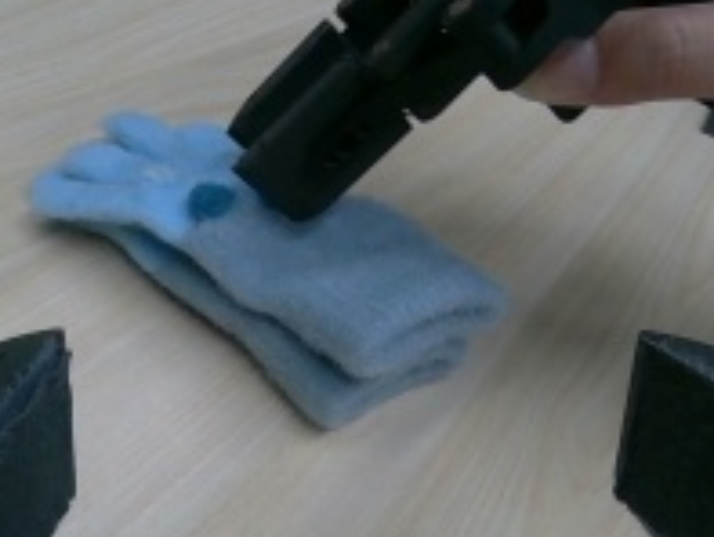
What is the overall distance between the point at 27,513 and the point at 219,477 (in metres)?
0.102

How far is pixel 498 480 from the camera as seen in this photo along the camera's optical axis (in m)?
0.202

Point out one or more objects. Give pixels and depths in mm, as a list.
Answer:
- glove (309, 281): 196 mm

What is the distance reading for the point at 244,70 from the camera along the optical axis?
0.337 m

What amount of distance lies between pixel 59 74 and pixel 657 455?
0.266m

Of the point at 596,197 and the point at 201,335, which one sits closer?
the point at 201,335

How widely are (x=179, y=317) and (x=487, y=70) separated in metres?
0.103

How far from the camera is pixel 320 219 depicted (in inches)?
8.55

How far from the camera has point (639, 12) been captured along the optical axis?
0.174 m

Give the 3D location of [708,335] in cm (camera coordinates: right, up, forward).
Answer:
(12.0, -2.4, 28.2)

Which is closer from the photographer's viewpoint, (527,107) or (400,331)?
(400,331)

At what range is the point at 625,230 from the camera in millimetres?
323

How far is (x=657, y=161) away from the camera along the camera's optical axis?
382 millimetres

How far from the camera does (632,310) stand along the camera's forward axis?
11.05 inches

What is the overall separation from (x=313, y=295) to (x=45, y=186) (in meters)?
0.092

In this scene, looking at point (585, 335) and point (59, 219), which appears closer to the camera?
point (59, 219)

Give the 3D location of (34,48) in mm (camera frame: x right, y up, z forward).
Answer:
(-126, 85, 301)

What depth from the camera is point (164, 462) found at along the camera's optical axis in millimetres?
176
